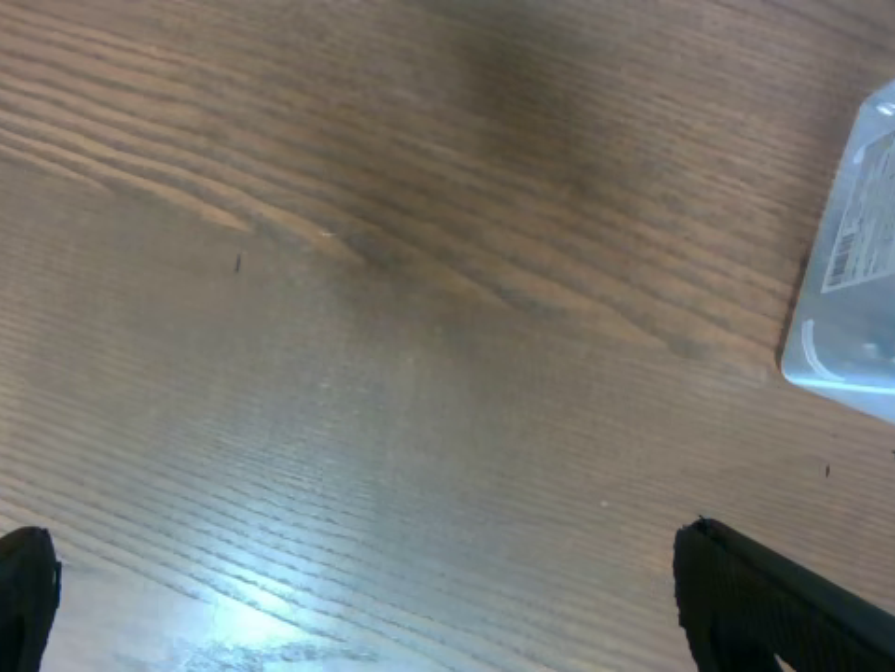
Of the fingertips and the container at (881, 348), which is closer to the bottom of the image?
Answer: The fingertips are nearer the bottom of the image than the container at (881, 348).
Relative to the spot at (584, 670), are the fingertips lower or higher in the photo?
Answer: The fingertips are higher in the photo.
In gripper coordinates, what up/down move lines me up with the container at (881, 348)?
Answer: The gripper should go 33 mm down.
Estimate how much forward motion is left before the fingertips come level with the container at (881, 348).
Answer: Something like 136 mm.
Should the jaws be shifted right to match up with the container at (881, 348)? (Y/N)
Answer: Y
